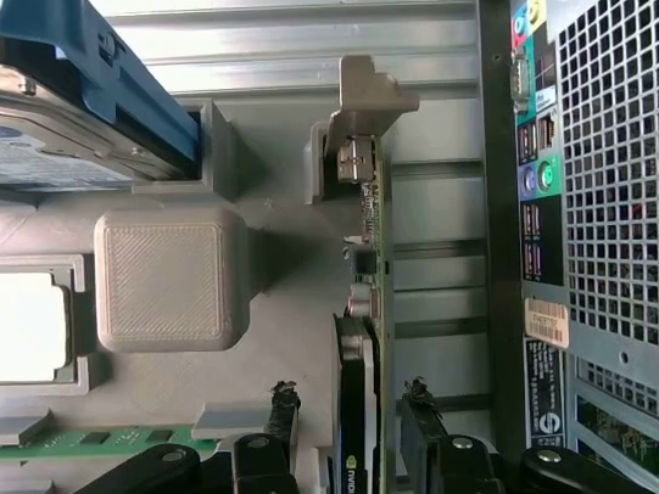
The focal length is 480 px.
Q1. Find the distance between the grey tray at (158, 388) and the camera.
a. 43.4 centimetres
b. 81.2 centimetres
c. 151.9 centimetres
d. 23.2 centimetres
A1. d

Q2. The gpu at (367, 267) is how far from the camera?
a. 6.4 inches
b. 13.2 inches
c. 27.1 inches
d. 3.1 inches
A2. a

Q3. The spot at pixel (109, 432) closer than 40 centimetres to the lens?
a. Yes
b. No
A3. a

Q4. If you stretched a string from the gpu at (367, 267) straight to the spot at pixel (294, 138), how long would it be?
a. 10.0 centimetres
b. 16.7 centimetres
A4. a

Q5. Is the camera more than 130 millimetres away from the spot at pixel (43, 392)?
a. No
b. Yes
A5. b

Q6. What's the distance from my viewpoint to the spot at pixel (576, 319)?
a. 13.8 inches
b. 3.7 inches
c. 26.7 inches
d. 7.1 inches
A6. d

